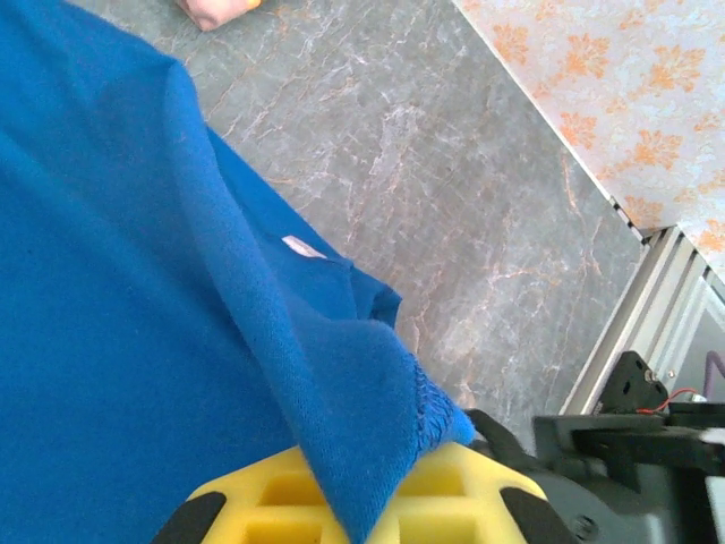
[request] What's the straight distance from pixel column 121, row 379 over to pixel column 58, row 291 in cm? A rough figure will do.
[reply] roughly 6 centimetres
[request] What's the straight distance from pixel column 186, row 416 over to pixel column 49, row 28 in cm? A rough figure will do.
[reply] roughly 26 centimetres
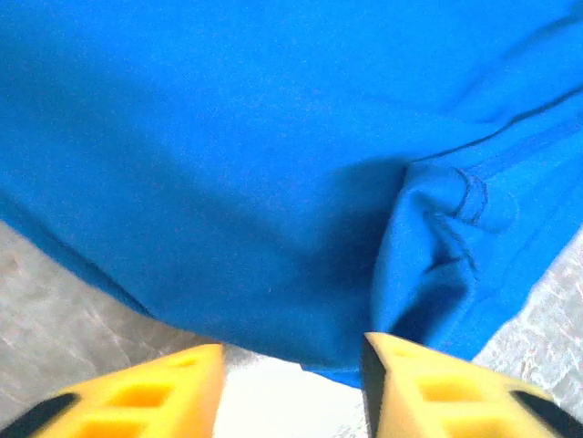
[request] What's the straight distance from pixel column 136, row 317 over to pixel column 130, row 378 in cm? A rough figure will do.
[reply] roughly 6 centimetres
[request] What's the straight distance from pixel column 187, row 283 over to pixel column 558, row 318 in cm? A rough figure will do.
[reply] roughly 18 centimetres
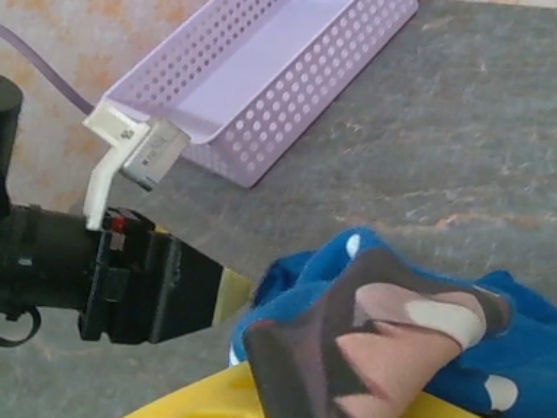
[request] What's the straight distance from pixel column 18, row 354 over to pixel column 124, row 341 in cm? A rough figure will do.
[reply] roughly 32 centimetres
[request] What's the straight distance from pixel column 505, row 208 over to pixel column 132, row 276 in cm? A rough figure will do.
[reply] roughly 28 centimetres
